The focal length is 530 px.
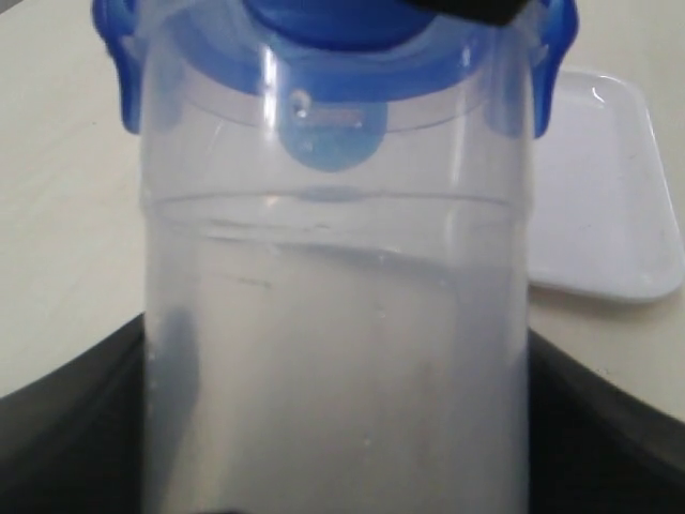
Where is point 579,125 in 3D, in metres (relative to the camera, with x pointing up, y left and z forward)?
(0.064, -0.143, 0.318)

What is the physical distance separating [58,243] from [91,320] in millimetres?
56

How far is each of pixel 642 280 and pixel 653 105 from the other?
0.514ft

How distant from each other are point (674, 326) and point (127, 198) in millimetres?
263

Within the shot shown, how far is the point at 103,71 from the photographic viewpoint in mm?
380

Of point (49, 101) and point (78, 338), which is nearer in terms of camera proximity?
point (78, 338)

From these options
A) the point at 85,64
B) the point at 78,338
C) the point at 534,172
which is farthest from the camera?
the point at 85,64

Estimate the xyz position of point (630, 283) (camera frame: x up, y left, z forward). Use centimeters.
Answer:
(-2.2, -12.6, 23.1)

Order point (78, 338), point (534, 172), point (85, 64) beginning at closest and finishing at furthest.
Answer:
point (78, 338)
point (534, 172)
point (85, 64)

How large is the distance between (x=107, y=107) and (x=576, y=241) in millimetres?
293

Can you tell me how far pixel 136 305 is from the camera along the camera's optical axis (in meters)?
0.23

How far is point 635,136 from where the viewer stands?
0.31 m

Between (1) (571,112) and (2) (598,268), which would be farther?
(1) (571,112)

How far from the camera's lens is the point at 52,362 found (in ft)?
0.69

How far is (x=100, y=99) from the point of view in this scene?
0.35 meters

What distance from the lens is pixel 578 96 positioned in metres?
0.34

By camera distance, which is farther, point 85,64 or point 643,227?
point 85,64

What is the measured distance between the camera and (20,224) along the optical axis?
0.27 m

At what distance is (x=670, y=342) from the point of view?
21.1 centimetres

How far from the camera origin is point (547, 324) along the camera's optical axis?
218 mm

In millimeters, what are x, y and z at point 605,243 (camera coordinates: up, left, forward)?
(-5, -124, 250)

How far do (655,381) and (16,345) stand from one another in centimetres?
25.0

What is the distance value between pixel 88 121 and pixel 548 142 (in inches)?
11.04
